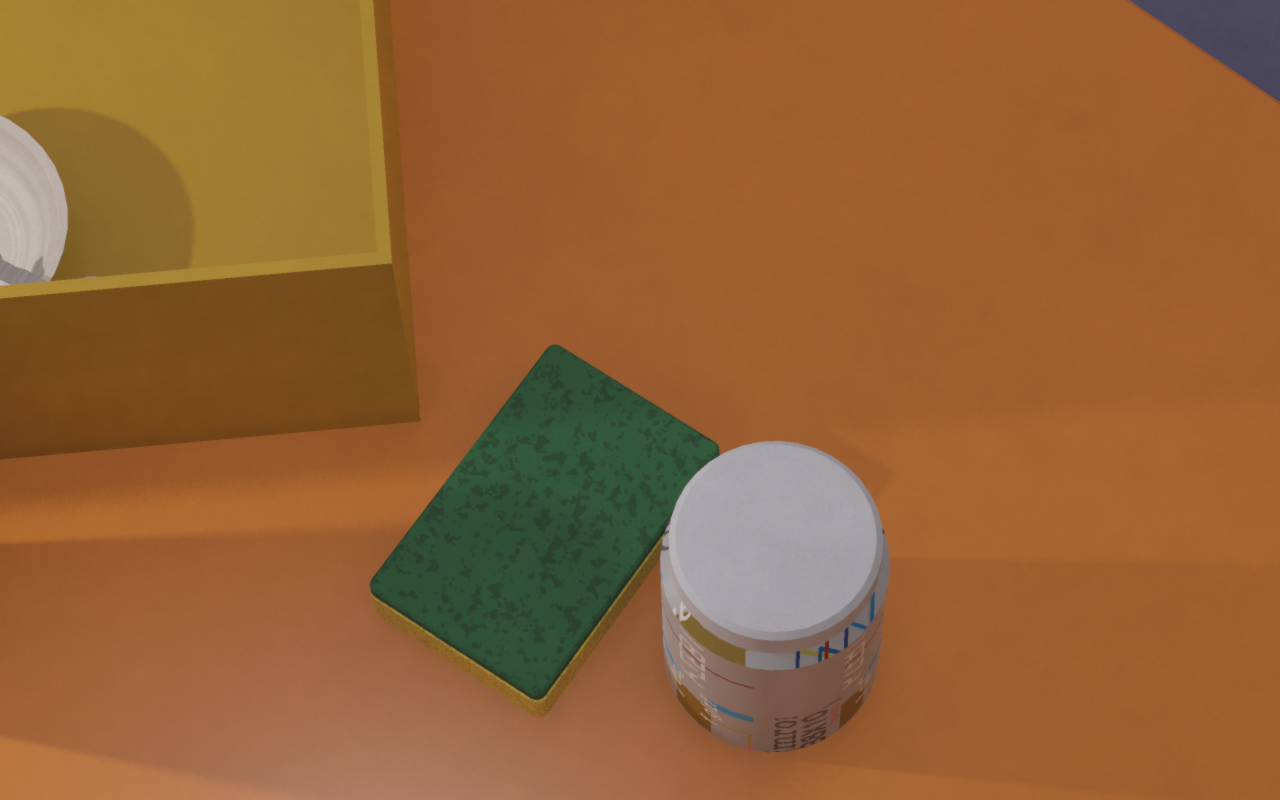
Q: Where along the depth axis is the sponge at pixel (542, 530), counting from the camera in m? Use a full sentence.
A: From where the picture was taken, the sponge at pixel (542, 530) is about 1.19 m away.
Q: From this vantage point, how far off is the jar at pixel (773, 596) in m? Use a full sentence.
A: The camera is separated from the jar at pixel (773, 596) by 1.10 m.
Q: Camera distance of pixel (169, 598) in m? Tell me briefly.
A: The camera's distance to pixel (169, 598) comes out to 1.21 m.
Q: Is the gap between the camera and pixel (26, 757) smaller than 0.6 m? Answer yes or no.
A: No.
Q: What's the length of the vector from the sponge at pixel (542, 530) to the jar at pixel (773, 596) in m? Use a full sentence.
A: A string stretched from the sponge at pixel (542, 530) to the jar at pixel (773, 596) would measure 0.12 m.
Q: Give me the depth of pixel (399, 194). I need it in m. Use a full sentence.
A: Judging by eye, pixel (399, 194) is 1.23 m from the camera.
Q: I'd like to know the distance between pixel (169, 598) and pixel (458, 261). I need it in m. Use a full sentence.
A: A straight line from pixel (169, 598) to pixel (458, 261) would be 0.15 m long.
